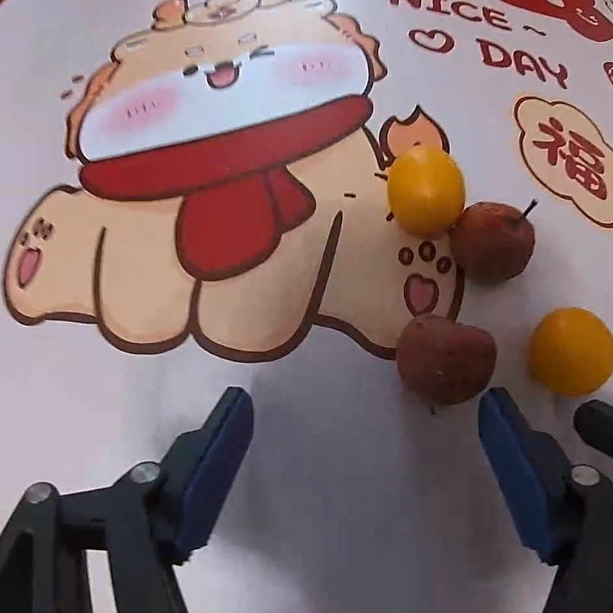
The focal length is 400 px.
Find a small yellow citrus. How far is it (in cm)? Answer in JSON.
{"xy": [427, 185], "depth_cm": 13.8}
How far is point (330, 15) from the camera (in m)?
0.21
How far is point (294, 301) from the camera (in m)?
0.14
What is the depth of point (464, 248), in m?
0.14
